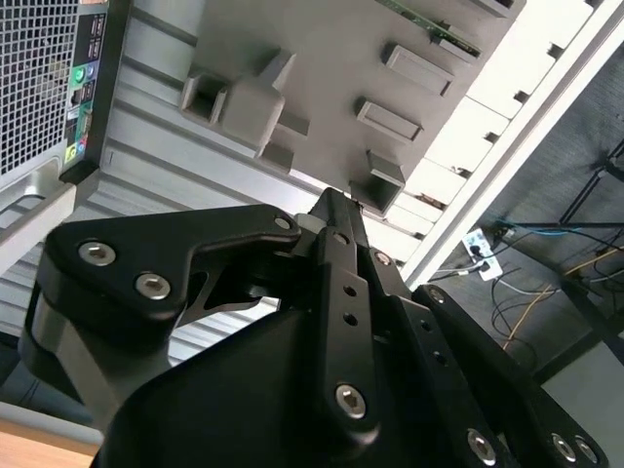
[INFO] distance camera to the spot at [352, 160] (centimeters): 35.9
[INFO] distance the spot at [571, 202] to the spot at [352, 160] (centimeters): 124.9
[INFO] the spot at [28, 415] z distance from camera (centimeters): 87.4
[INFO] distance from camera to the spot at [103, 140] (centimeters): 34.6
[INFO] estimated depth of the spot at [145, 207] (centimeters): 40.2
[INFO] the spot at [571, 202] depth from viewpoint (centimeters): 128.4
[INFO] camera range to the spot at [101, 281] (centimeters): 6.9
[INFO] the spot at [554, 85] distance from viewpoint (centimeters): 32.3
